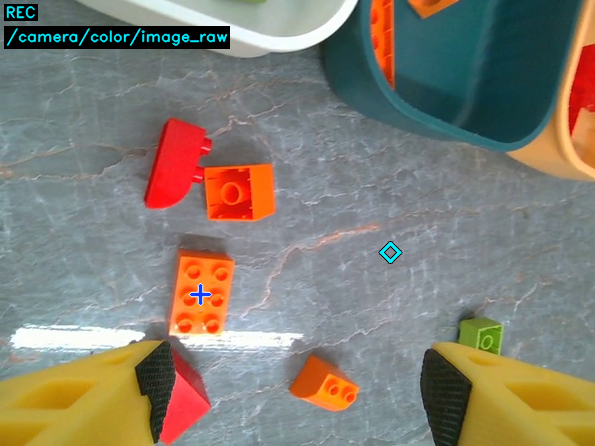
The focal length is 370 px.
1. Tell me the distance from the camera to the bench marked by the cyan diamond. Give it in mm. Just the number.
292
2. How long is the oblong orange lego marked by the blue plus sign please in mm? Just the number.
48
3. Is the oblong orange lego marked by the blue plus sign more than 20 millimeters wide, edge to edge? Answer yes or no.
yes
